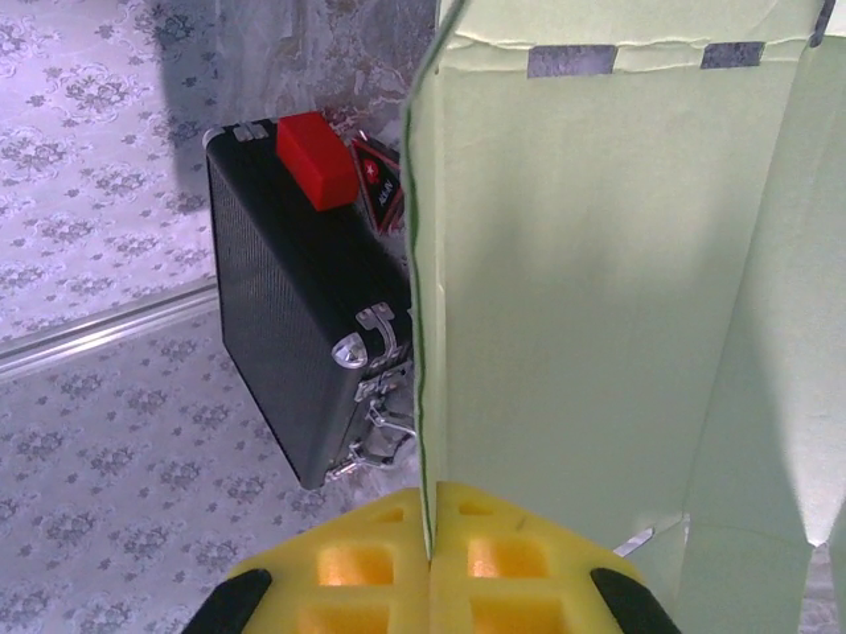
Prompt: to bring the paper box @ (624, 171) to the red block @ (312, 152), closer to camera or farther from camera?
Options: closer | farther
Response: farther

Prompt: In the photo, is the black case @ (315, 300) right or left of the paper box @ (624, 171)?
Options: left | right
Response: left

Prompt: Horizontal direction for moving the red block @ (312, 152) to the paper box @ (624, 171)? (left/right)
Options: left | right
Response: right

Prompt: Would a 20 mm gap between the fingers be too small for the red block @ (312, 152)?
Options: No | Yes
Response: Yes

Prompt: Using the red block @ (312, 152) as the anchor, which vertical direction in the image is the black case @ (315, 300)? Answer up or down.
Options: down | up
Response: down

Prompt: From the camera's point of view, does the paper box @ (624, 171) need to move closer or farther to get to the black case @ (315, 300)?
Options: closer | farther
Response: farther

